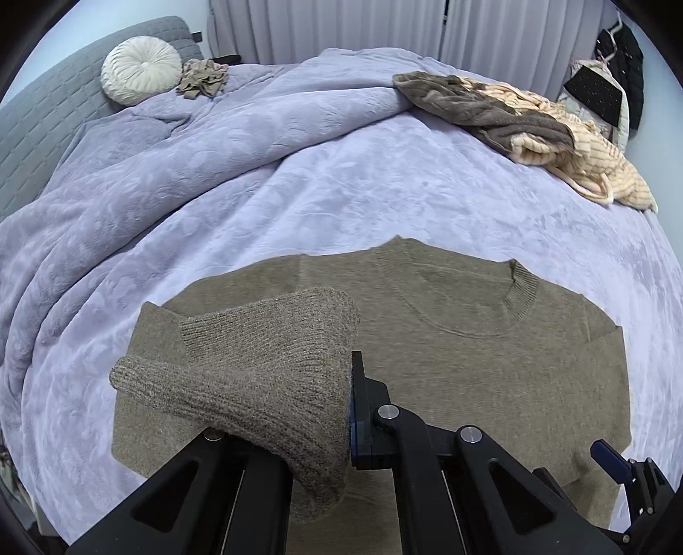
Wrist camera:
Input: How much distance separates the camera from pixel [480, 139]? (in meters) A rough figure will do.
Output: about 0.40 m
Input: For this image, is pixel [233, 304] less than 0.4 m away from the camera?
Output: yes
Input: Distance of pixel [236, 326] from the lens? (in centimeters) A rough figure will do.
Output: about 11 cm
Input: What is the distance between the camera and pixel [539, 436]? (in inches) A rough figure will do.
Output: about 6 in
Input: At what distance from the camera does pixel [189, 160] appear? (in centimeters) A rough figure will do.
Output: about 28 cm
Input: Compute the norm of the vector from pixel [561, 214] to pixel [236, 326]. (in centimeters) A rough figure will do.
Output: about 44 cm
